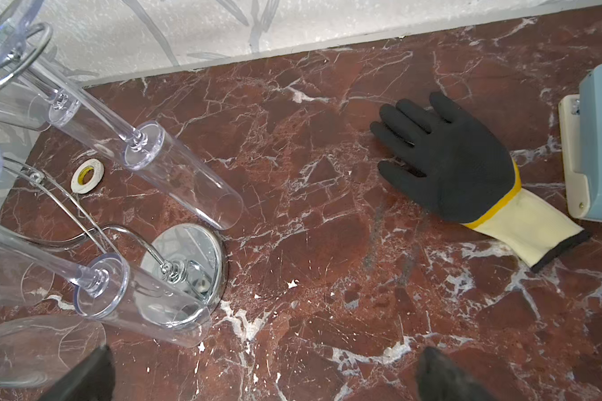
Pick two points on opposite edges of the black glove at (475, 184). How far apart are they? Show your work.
True size ≈ 10.3 cm
Edges: (448, 221), (503, 146)
Apparent size = √((503 - 448)² + (221 - 146)²) = 93 px
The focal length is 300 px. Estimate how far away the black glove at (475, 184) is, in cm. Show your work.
Distance from the camera = focal length · true size / apparent size = 300 · 10.3 / 93 = 33.2 cm
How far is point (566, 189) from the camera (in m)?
0.33
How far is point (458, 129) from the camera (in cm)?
36.6
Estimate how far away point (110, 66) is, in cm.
76.1
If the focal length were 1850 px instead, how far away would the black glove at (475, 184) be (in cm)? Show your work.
Distance from the camera = focal length · true size / apparent size = 1850 · 10.3 / 93 = 204.9 cm
